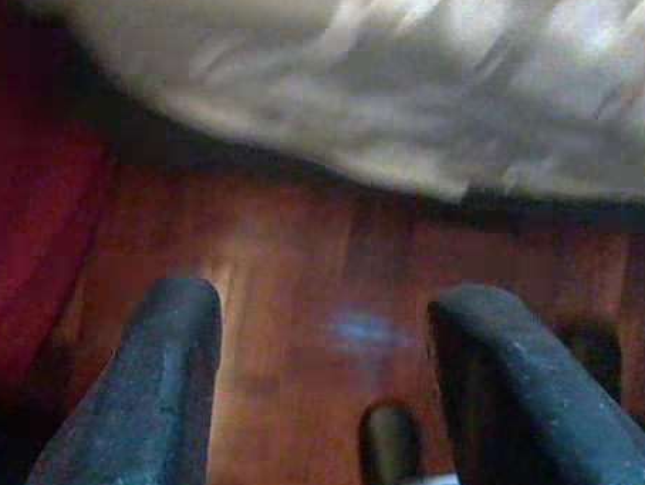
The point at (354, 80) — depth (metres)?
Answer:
Close to 0.328 m.
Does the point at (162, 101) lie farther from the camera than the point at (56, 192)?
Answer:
No
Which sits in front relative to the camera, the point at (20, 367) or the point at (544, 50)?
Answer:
That would be the point at (544, 50).
